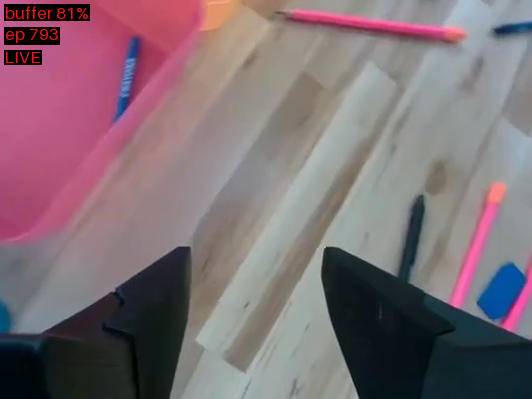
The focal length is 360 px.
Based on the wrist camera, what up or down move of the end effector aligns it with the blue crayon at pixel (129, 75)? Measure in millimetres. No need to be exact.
up 53 mm

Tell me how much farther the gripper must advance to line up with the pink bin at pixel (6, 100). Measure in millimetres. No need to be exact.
164 mm

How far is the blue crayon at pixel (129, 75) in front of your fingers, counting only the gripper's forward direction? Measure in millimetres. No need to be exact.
183 mm

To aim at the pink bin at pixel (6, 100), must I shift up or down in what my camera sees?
up

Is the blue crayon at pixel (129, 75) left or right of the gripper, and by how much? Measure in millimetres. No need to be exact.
left 86 mm

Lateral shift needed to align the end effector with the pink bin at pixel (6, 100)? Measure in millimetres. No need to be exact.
left 170 mm

